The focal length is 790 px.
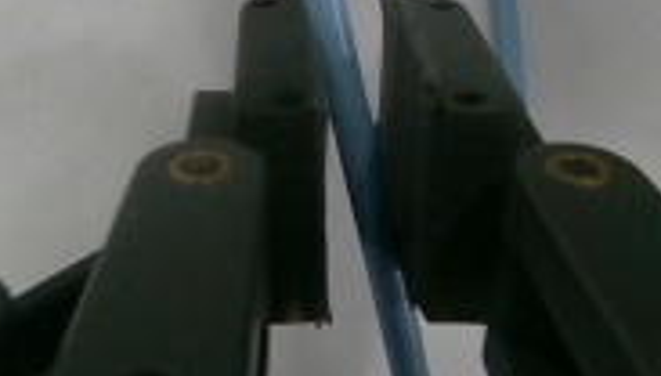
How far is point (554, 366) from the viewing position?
0.255 feet

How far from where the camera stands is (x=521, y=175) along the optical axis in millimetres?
79

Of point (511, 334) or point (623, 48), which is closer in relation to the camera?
point (511, 334)

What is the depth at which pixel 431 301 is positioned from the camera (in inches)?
3.71

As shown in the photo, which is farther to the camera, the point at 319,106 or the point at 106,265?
the point at 319,106

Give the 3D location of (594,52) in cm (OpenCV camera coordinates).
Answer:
(5.5, -2.9, 16.4)

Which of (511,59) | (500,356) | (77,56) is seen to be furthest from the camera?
(511,59)

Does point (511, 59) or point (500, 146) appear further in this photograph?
point (511, 59)

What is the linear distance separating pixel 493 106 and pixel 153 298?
4.1 cm

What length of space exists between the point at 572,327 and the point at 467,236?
2.3cm

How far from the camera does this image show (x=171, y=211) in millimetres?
73

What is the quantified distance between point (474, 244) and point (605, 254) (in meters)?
0.02

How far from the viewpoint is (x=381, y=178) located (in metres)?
0.10

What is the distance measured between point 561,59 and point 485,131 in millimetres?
85

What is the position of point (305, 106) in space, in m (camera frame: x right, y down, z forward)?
(-0.003, -0.009, 0.086)

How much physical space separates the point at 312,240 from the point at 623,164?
0.03m

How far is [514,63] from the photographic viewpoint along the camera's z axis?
0.507ft

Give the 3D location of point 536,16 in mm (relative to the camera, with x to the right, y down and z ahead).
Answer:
(42, -35, 159)

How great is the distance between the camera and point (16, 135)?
0.11 m

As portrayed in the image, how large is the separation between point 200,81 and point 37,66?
25 millimetres

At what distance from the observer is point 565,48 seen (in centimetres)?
16.1

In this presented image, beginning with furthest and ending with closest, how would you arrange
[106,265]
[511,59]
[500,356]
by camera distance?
[511,59], [500,356], [106,265]

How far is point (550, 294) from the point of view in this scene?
0.07 m
